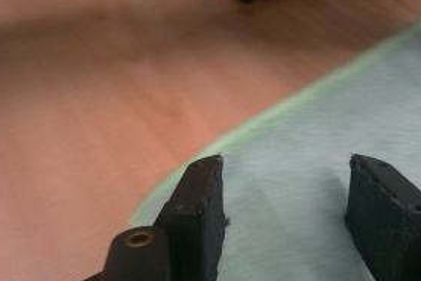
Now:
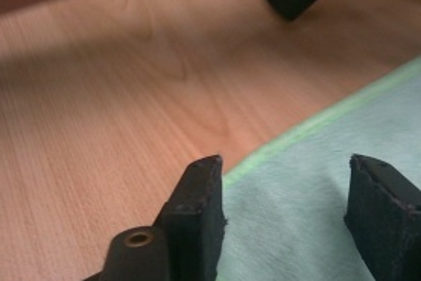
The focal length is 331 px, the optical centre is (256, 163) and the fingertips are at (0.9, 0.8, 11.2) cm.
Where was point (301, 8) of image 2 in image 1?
out of view
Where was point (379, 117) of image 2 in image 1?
[340, 107]
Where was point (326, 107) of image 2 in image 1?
[286, 95]
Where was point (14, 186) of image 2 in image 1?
out of view
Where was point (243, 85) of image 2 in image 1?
[199, 67]
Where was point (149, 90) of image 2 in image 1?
[101, 69]
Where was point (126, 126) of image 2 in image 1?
[76, 105]
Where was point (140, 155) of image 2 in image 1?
[89, 135]
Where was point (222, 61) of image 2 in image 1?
[178, 43]
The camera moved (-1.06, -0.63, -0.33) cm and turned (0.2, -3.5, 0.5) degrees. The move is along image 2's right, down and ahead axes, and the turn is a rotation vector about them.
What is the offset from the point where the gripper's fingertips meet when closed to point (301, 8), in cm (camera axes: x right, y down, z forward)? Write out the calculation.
Match in image 1: out of view, so can't triangulate
Estimated depth ≈ 14.9 cm
Right of the camera = (x - centre x) * depth / focal length = (301 - 256) * 14.9 / 331 = 2.0 cm
Down from the camera = (y - centre y) * depth / focal length = (8 - 163) * 14.9 / 331 = -7.0 cm
From the fingertips = (right, down, depth) - fingertips = (2.0, -7.0, 14.9) - (0.9, 0.8, 11.2) = (1.1, -7.8, 3.7) cm
Between the fingers? no
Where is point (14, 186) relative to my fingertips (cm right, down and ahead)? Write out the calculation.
Match in image 1: out of view, so can't triangulate
Estimated depth ≈ 13.1 cm
Right of the camera = (x - centre x) * depth / focal length = (14 - 256) * 13.1 / 331 = -9.6 cm
Down from the camera = (y - centre y) * depth / focal length = (186 - 163) * 13.1 / 331 = 0.9 cm
From the fingertips = (right, down, depth) - fingertips = (-9.6, 0.9, 13.1) - (0.9, 0.8, 11.2) = (-10.5, 0.1, 1.9) cm
Between the fingers? no
